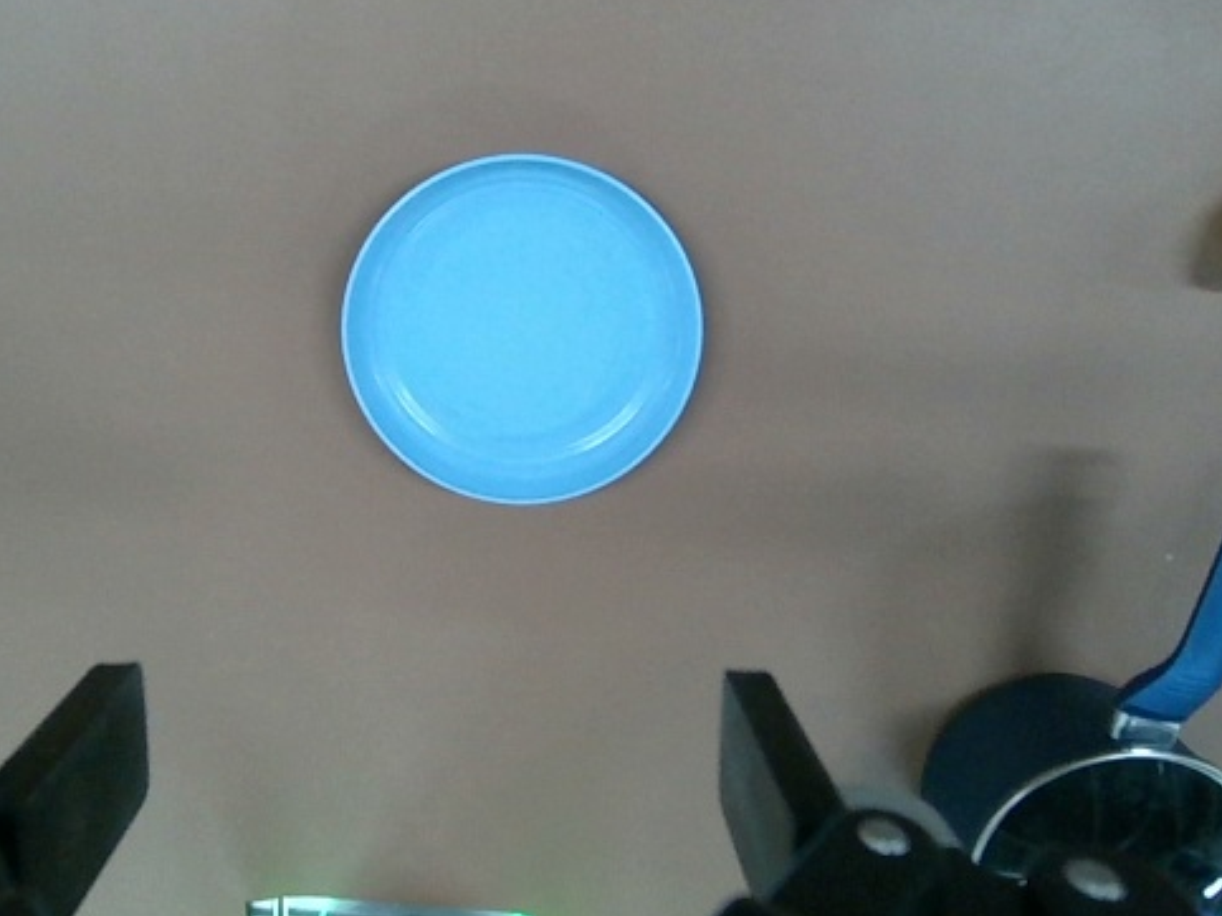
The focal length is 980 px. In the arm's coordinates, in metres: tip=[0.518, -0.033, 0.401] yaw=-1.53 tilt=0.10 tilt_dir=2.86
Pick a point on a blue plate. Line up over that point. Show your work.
Blue plate: at (524, 332)
Where the gripper would land: (504, 293)
Gap right in the image ~ 0.012 m
Gap up in the image ~ -0.023 m
Image right, in the arm's axes = (cos(yaw), sin(yaw)) = (cos(-1.53), sin(-1.53)) = (0.041, -0.999)
Image up, in the arm's axes = (-sin(yaw), cos(yaw)) = (0.999, 0.041)
Move = gap right * image right + gap up * image up = 0.012 * (0.041, -0.999) + (-0.023) * (0.999, 0.041) = (-0.022, -0.013) m
Goal = tip + move = (0.518, -0.033) + (-0.022, -0.013) = (0.496, -0.046) m
Distance to move = sqrt((-0.022)**2 + (-0.013)**2) = 0.026 m
Already lined up (within 0.02 m)? 0.026 >= 0.02, so no
